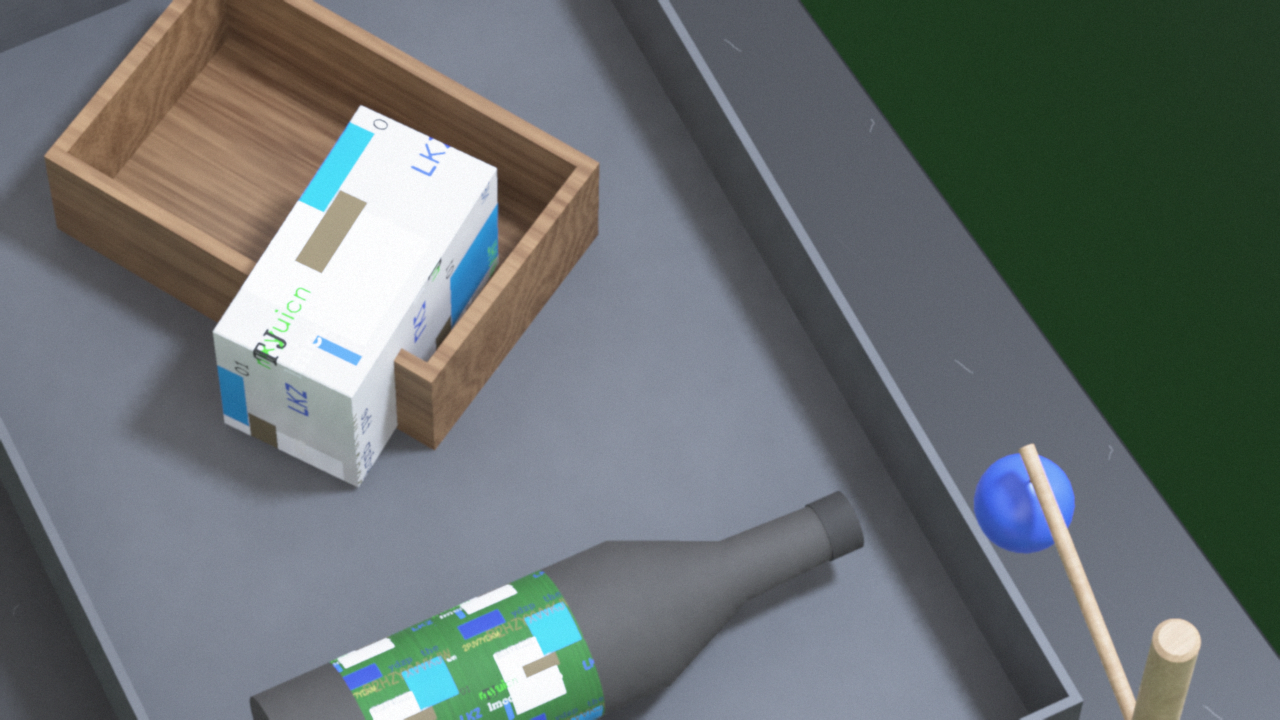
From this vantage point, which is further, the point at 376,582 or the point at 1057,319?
the point at 1057,319

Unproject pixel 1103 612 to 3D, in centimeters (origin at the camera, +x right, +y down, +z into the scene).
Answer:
(22.7, 12.4, 234.2)

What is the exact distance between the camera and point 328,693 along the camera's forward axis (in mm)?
2230

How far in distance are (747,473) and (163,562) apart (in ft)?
0.955

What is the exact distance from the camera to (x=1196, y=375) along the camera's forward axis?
286.3cm

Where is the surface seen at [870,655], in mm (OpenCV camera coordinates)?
(112, 144, 2326)

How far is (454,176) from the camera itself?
2337 mm

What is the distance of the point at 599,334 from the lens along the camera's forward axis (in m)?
2.408

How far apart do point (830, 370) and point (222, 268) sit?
308 millimetres

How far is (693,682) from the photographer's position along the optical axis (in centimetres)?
231.7

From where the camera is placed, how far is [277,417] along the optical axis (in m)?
2.339

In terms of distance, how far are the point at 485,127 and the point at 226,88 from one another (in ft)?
0.514

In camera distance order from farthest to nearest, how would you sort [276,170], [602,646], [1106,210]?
[1106,210], [276,170], [602,646]

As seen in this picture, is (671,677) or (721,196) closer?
(671,677)

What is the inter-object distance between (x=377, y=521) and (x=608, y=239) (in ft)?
0.647

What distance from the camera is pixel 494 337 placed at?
236.7cm

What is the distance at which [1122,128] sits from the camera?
2.786m
